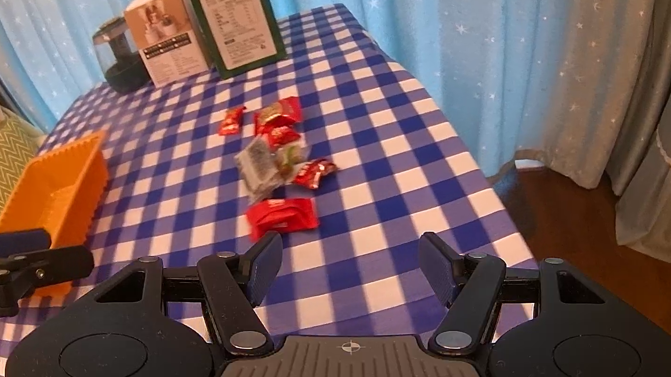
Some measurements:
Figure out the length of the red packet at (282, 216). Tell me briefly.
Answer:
Best guess, 6.3 cm.
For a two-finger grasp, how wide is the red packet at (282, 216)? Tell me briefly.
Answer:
Just about 3.2 cm.
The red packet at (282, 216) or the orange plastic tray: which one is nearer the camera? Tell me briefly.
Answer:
The red packet sits closer.
